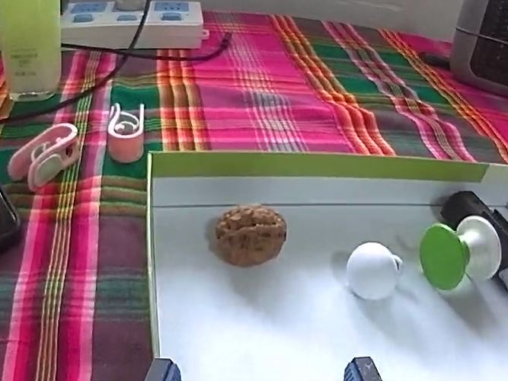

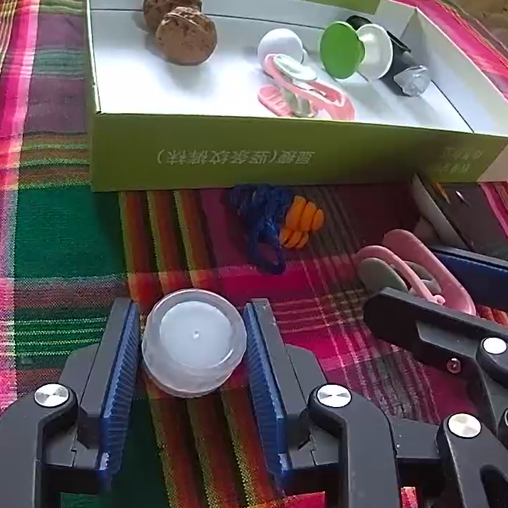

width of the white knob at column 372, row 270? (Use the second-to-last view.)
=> 1.0 in.
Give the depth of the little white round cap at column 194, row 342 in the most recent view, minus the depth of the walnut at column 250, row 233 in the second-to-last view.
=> -3.9 in.
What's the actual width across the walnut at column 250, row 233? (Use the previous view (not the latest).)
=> 1.4 in.
